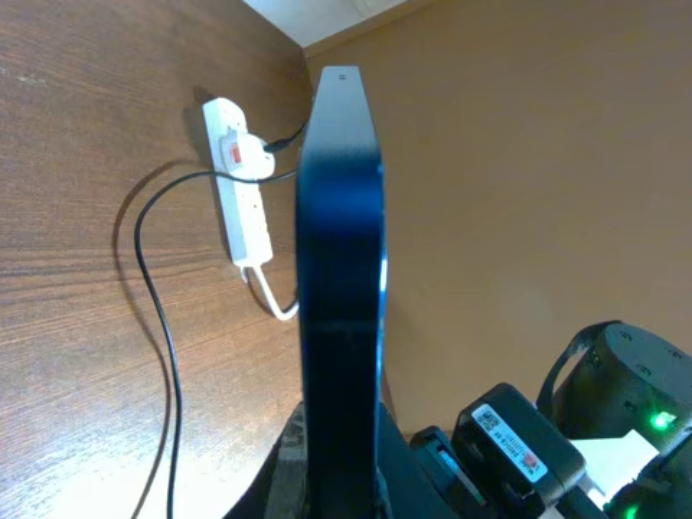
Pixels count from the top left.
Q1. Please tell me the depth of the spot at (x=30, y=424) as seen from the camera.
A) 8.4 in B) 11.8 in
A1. B

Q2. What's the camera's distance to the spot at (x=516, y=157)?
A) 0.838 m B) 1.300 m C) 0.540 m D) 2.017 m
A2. A

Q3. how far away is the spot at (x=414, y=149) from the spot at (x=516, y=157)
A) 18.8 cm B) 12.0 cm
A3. A

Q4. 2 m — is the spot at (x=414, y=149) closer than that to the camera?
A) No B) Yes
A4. B

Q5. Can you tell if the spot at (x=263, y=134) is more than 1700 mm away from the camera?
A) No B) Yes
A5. A

